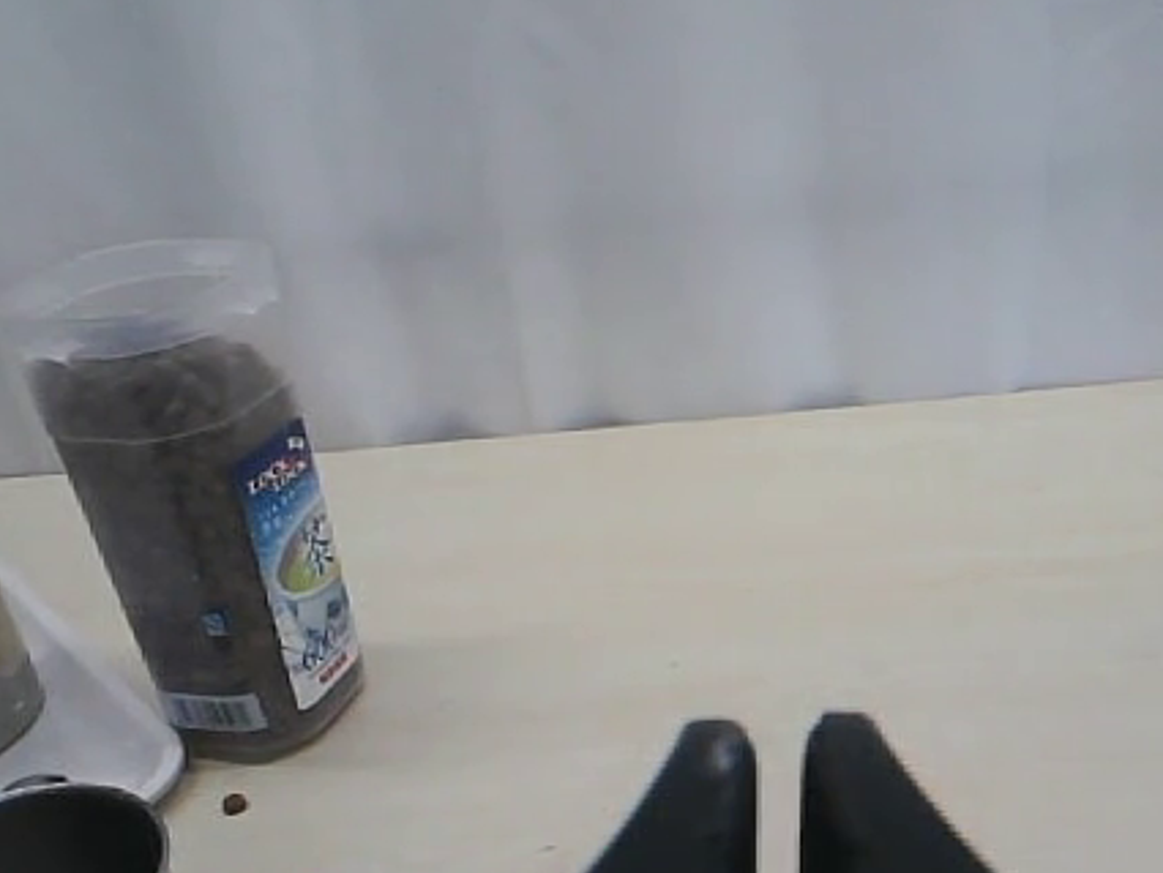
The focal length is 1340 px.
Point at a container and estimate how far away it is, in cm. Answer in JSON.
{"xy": [178, 432], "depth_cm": 41.5}
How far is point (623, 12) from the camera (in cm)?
61.5
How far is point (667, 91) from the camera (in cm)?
63.3
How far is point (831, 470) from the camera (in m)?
0.646
